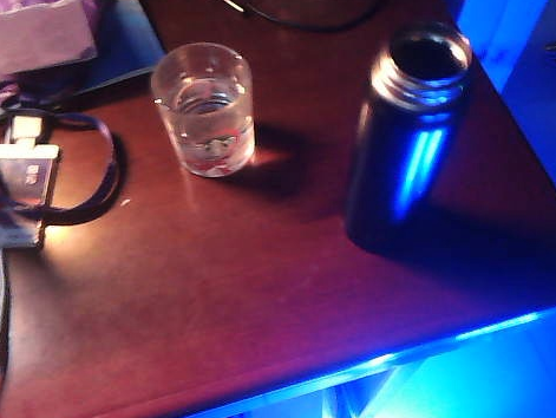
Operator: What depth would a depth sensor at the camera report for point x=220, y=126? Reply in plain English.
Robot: 43.2 centimeters.
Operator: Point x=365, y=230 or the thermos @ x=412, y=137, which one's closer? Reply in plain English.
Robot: The thermos @ x=412, y=137, by the look of it.
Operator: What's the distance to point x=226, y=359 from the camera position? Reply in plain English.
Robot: I'd estimate 41.5 centimeters.
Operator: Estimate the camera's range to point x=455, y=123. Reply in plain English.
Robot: About 31.6 centimeters.
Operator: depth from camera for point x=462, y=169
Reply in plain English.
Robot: Looks like 49.4 centimeters.
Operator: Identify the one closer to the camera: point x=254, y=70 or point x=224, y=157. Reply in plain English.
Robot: point x=224, y=157
